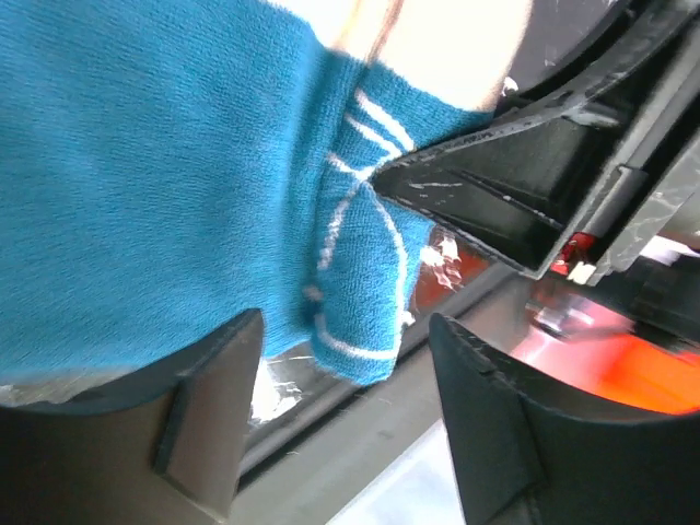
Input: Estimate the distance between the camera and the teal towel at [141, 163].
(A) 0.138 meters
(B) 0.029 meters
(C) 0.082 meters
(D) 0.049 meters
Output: A
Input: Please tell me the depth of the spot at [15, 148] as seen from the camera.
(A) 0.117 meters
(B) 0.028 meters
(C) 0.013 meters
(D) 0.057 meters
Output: A
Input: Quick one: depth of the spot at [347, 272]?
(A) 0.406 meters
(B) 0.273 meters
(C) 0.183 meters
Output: C
